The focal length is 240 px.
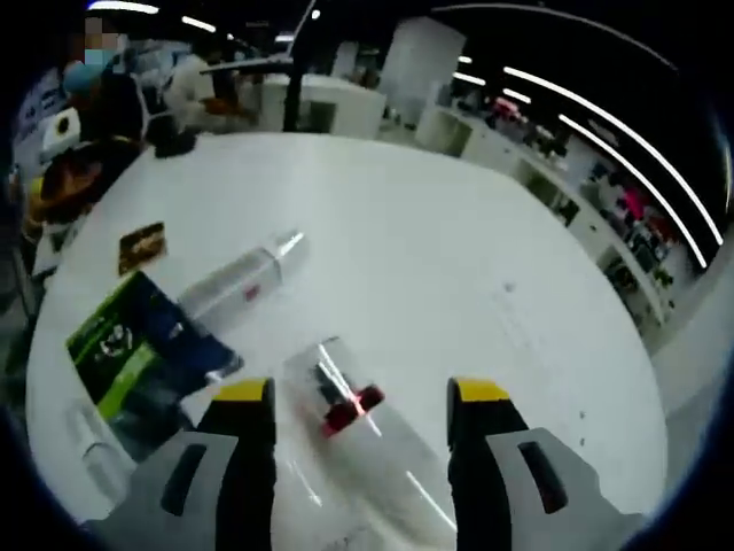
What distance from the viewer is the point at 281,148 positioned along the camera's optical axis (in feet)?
1.353

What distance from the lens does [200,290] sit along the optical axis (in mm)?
146

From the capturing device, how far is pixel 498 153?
2.039 metres

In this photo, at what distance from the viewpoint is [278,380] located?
0.154 m

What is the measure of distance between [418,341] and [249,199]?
26.7cm

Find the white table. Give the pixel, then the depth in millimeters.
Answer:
(459,254), 300 millimeters

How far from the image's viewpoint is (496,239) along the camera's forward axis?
35.7 centimetres

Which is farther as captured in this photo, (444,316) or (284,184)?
(284,184)

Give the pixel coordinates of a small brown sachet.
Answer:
(141, 245)

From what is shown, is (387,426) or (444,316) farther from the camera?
(444,316)

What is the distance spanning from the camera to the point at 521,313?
25.7 centimetres

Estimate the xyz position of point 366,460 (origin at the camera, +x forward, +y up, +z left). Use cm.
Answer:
(13.2, -12.6, -0.1)

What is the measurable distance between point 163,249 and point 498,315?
0.373 m

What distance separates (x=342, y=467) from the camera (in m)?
0.125

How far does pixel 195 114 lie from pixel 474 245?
1773mm

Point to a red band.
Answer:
(348,409)

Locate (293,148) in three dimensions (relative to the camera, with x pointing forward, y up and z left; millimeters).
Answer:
(417, 253, 141)

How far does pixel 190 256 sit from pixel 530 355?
37.4cm

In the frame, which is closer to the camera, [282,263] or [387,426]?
[387,426]

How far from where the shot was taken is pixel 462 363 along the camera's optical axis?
0.635ft
